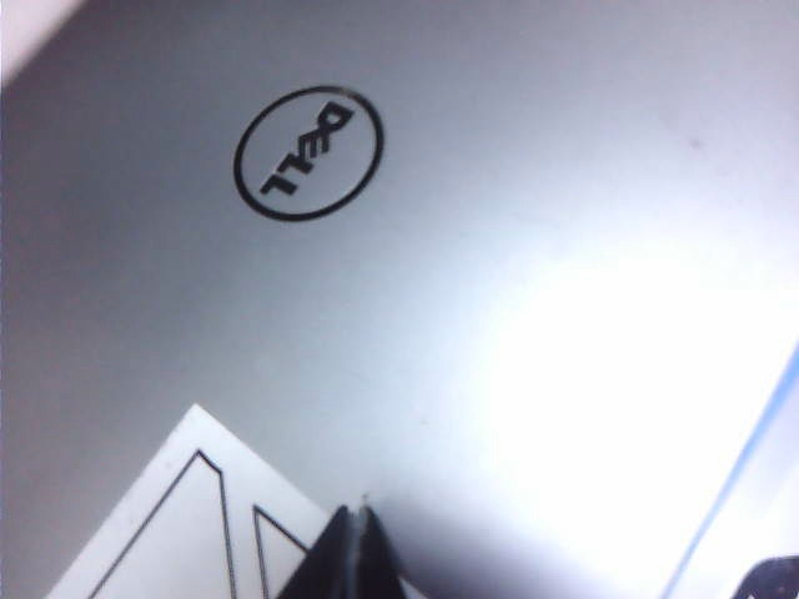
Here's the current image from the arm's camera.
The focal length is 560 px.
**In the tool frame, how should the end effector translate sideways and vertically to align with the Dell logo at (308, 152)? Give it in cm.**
left 1.9, up 4.0

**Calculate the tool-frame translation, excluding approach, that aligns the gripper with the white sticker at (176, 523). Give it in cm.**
left 4.1, down 2.1

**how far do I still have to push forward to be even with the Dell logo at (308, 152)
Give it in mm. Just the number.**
88

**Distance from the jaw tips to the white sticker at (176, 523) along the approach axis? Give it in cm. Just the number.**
1.8

